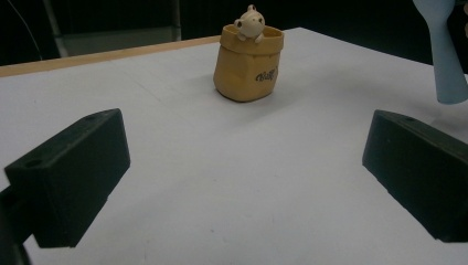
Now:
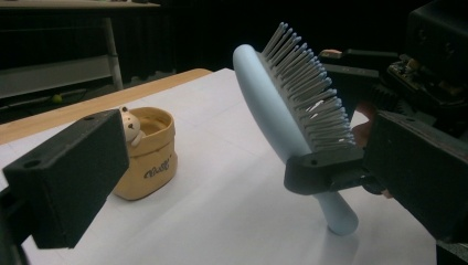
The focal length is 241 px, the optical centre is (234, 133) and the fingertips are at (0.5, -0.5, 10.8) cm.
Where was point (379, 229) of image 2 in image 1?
out of view
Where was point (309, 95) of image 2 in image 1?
out of view
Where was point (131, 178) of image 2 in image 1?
[245, 77]
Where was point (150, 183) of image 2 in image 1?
[258, 88]
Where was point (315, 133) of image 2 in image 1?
out of view
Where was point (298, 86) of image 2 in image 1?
out of view
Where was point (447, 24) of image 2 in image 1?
out of view
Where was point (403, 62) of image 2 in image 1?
out of view
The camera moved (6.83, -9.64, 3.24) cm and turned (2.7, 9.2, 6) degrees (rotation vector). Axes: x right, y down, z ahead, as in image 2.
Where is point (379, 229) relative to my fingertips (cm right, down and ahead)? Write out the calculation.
Same point in image 1: out of view, so can't triangulate
Depth ≈ 26.4 cm
Right of the camera ≈ 16.1 cm
Down from the camera ≈ 10.7 cm
Offset = (right, down, depth) − fingertips = (16.1, 10.7, 26.4) − (0.5, -0.5, 10.8) = (15.6, 11.2, 15.6) cm
Is that point where the fingertips would close? no
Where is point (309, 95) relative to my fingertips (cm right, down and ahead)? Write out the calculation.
Same point in image 1: out of view, so can't triangulate
Depth ≈ 12.6 cm
Right of the camera = (x − centre x) × depth ÷ focal length = (309 − 234) × 12.6 ÷ 241 = 3.9 cm
Down from the camera = (y − centre y) × depth ÷ focal length = (95 − 133) × 12.6 ÷ 241 = -2.0 cm
Offset = (right, down, depth) − fingertips = (3.9, -2.0, 12.6) − (0.5, -0.5, 10.8) = (3.4, -1.5, 1.8) cm
Is that point where the fingertips would close? no
